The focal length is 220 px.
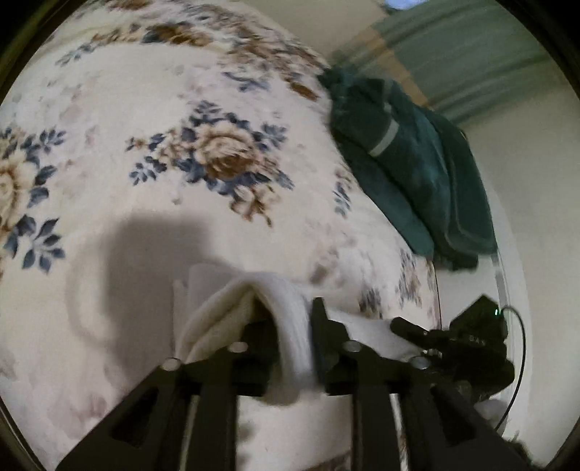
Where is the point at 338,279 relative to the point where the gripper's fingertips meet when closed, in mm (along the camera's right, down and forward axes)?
(76, 22, 216)

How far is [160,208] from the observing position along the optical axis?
0.19 meters

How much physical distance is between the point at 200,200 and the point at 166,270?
0.285 feet

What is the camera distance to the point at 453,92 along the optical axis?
83.1 cm

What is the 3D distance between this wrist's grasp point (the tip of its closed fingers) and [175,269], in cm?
12.6

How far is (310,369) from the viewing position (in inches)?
3.19

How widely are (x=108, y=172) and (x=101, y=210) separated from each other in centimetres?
4.2

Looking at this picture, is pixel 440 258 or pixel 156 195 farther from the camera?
pixel 440 258

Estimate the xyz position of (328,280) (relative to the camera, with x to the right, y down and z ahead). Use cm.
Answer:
(5.7, 5.6, 33.0)

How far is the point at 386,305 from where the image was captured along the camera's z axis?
0.43 metres

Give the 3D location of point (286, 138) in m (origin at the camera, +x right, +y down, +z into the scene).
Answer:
(-0.007, -0.186, 0.365)

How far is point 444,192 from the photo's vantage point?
553 millimetres

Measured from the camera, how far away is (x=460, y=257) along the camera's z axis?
0.67 meters

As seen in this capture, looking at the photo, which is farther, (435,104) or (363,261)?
(435,104)

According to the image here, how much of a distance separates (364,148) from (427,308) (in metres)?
0.57

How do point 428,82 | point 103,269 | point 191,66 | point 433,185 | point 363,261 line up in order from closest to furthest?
1. point 103,269
2. point 191,66
3. point 363,261
4. point 433,185
5. point 428,82

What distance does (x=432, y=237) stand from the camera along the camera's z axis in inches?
24.21

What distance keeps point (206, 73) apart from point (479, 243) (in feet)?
3.06

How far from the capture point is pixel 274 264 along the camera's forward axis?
10.66 inches

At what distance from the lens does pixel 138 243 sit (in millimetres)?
171

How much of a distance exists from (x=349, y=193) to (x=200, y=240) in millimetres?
339

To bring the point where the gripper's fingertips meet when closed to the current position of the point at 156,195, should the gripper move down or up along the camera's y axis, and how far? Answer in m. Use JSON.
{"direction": "up", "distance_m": 0.084}

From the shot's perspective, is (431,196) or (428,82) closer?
(431,196)

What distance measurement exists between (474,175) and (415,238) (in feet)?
1.46

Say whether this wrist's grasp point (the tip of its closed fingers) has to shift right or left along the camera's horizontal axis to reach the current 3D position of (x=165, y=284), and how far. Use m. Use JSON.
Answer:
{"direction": "left", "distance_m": 0.116}

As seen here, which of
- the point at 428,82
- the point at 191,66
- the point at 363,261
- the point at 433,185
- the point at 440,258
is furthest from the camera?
the point at 428,82

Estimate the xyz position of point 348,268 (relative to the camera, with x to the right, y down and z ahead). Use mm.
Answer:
(98, 42, 372)
